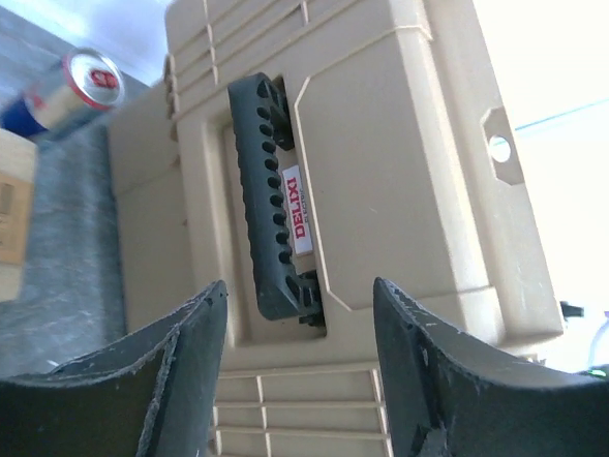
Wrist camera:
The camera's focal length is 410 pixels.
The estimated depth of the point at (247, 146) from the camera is 22.1 centimeters.
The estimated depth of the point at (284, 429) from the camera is 25.4 centimeters.
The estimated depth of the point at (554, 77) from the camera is 79.0 centimeters.
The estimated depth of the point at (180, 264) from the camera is 40.1 centimeters.
